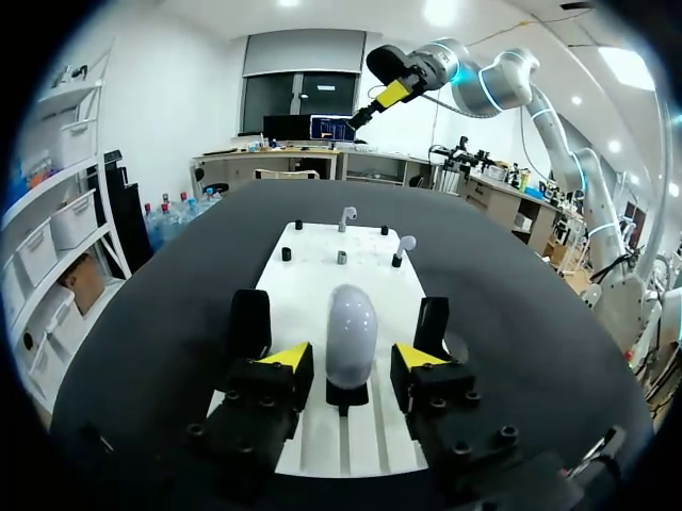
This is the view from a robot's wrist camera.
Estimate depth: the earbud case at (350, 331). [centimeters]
The depth is 9.2 cm.
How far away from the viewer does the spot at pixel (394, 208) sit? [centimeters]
Its depth is about 45.3 cm.
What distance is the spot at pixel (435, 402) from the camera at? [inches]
The spot at pixel (435, 402) sits about 2.4 in away.
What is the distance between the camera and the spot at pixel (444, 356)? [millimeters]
Estimated at 127 mm.
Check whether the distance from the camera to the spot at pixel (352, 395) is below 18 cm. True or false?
True
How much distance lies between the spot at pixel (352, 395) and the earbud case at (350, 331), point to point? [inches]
Around 1.4 in.
